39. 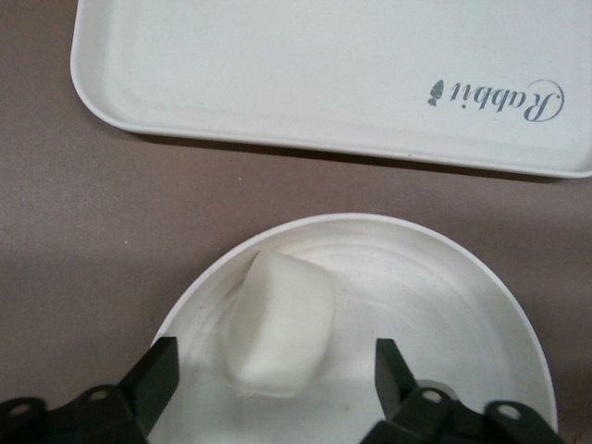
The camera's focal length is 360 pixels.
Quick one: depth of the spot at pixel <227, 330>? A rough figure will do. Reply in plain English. It's about 0.17 metres away.
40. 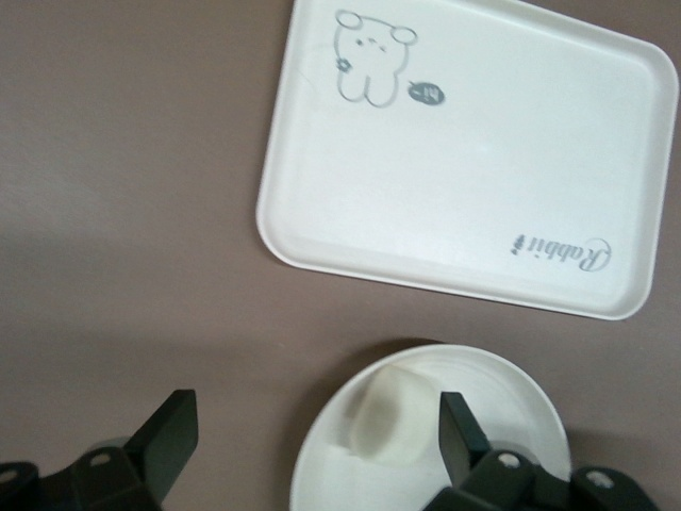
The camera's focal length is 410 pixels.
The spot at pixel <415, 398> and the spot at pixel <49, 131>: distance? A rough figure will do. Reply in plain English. Around 0.28 metres, point to point.
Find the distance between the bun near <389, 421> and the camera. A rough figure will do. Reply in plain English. I'd estimate 0.25 metres.
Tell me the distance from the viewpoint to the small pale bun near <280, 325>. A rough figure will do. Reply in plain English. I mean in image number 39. Close to 0.14 metres.
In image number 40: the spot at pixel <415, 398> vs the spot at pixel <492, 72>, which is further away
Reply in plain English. The spot at pixel <492, 72> lies farther out.
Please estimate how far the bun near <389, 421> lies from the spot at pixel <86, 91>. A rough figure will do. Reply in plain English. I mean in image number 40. The distance is about 0.28 metres.
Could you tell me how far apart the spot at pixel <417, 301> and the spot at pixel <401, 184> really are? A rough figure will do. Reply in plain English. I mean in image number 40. Roughly 0.08 metres.
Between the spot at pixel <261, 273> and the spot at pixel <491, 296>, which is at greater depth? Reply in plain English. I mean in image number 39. The farther one is the spot at pixel <491, 296>.
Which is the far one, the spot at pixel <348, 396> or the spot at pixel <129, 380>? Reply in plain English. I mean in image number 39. Probably the spot at pixel <348, 396>.
